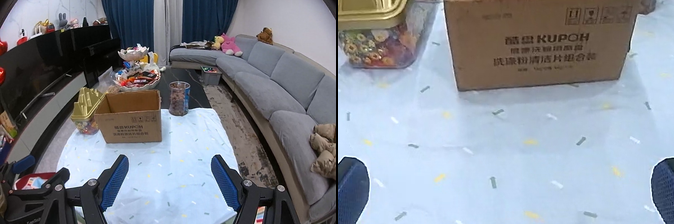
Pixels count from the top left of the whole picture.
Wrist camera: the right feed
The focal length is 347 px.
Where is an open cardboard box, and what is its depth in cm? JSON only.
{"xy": [540, 23], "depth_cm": 40.1}
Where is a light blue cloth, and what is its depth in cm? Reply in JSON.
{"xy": [543, 175], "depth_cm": 38.3}
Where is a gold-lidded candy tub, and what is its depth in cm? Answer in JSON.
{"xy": [380, 7], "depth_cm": 44.6}
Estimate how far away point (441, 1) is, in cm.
63.5
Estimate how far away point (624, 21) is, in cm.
40.7
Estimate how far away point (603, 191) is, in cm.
36.5
